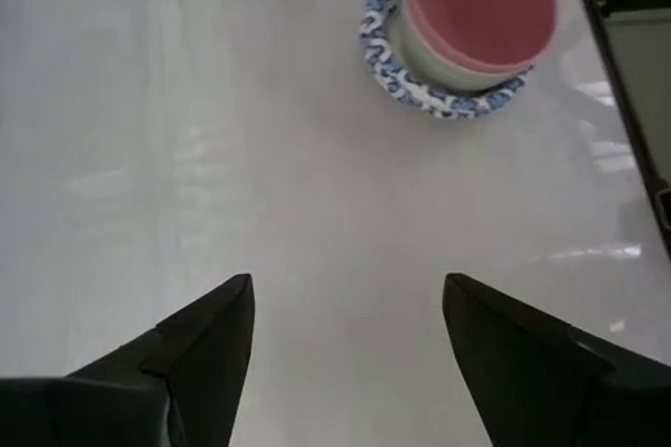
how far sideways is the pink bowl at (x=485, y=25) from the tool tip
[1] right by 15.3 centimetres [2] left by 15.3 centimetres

1

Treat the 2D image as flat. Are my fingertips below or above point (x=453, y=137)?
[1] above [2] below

2

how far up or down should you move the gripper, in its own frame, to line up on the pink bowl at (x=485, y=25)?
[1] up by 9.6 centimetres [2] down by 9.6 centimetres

1

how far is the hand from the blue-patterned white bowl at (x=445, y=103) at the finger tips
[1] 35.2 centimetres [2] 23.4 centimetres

1

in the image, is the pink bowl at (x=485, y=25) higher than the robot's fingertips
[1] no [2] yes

2

